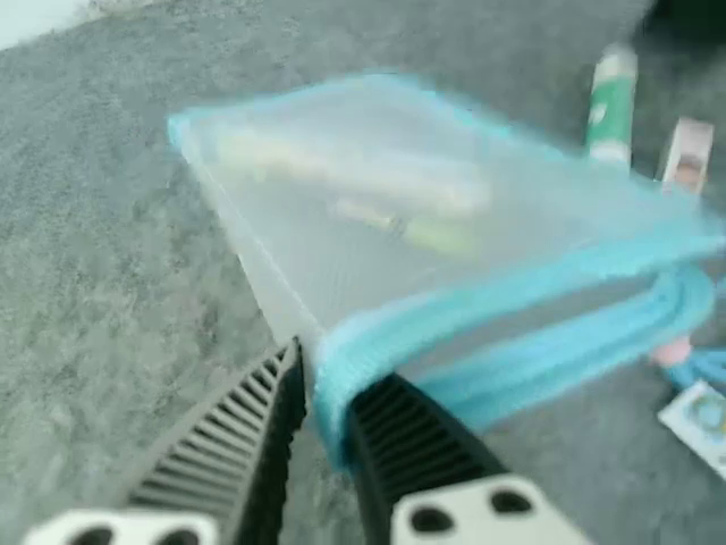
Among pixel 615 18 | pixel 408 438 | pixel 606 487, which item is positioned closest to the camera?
pixel 408 438

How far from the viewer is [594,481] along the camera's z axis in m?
0.154

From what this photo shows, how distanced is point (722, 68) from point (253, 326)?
224mm

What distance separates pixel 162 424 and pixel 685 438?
16.3 centimetres

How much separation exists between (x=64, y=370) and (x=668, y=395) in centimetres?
19.8

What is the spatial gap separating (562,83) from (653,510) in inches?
6.34

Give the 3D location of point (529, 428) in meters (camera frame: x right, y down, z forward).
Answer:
(0.054, 0.049, 0.159)

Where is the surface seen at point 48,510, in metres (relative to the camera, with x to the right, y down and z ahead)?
(-0.090, 0.070, 0.151)

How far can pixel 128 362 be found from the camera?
0.174 metres

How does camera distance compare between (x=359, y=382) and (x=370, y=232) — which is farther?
(x=370, y=232)

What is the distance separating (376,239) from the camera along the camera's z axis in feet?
0.558

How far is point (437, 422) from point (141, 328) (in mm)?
124

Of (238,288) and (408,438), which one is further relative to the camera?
(238,288)

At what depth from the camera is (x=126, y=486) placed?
0.262 ft

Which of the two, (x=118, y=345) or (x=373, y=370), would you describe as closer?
(x=373, y=370)

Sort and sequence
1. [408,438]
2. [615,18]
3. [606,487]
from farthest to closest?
[615,18] > [606,487] > [408,438]

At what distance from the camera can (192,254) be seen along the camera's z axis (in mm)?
193

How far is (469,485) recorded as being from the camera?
2.96 inches

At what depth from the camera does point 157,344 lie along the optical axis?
0.176 metres

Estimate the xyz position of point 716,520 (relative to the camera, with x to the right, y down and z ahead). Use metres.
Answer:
(0.108, 0.074, 0.151)

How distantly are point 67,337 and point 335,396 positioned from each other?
0.416ft

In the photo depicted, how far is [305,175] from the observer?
190mm

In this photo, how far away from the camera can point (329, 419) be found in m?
0.099
